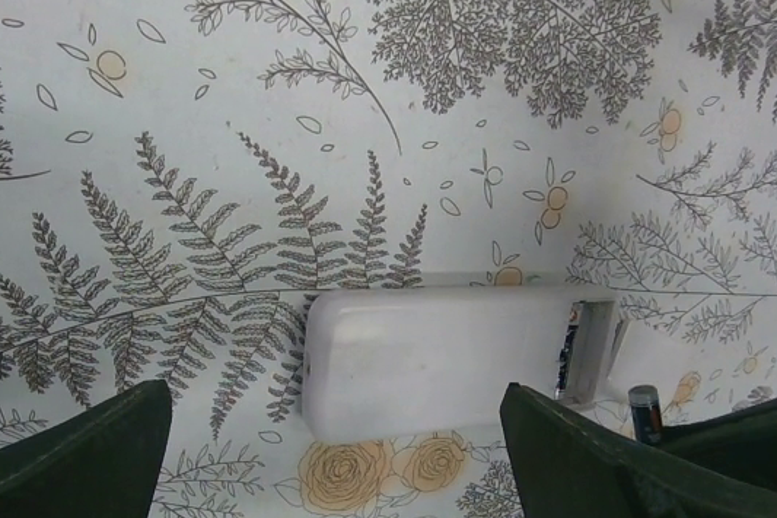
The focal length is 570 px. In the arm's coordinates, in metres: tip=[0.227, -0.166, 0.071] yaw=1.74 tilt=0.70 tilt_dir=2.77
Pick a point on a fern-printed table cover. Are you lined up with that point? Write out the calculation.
Fern-printed table cover: pixel (140, 164)
Spot straight below the gripper: (274, 338)
Gap right in the picture ≈ -0.039 m
Gap up in the picture ≈ 0.058 m
Picture right, in the arm's axes = (cos(yaw), sin(yaw)) = (cos(1.74), sin(1.74)) = (-0.168, 0.986)
Picture up, in the arm's axes = (-sin(yaw), cos(yaw)) = (-0.986, -0.168)
Move = gap right · picture right + gap up · picture up = -0.039 · (-0.168, 0.986) + 0.058 · (-0.986, -0.168) = (-0.051, -0.048) m
New position = tip + move = (0.227, -0.166) + (-0.051, -0.048) = (0.176, -0.214) m
Distance to move = √((-0.051)² + (-0.048)²) = 0.070 m
Lined up (within 0.02 m)? 0.070 ≥ 0.02, so no
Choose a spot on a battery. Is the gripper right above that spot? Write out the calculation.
Battery: pixel (642, 397)
Spot straight below the gripper: (274, 338)
Gap right in the picture ≈ 0.127 m
Gap up in the picture ≈ -0.024 m
Picture right, in the arm's axes = (cos(yaw), sin(yaw)) = (cos(1.74), sin(1.74)) = (-0.168, 0.986)
Picture up, in the arm's axes = (-sin(yaw), cos(yaw)) = (-0.986, -0.168)
Move = gap right · picture right + gap up · picture up = 0.127 · (-0.168, 0.986) + (-0.024) · (-0.986, -0.168) = (0.002, 0.129) m
New position = tip + move = (0.227, -0.166) + (0.002, 0.129) = (0.229, -0.037) m
Distance to move = √(0.002² + 0.129²) = 0.129 m
Lined up (within 0.02 m)? 0.129 ≥ 0.02, so no
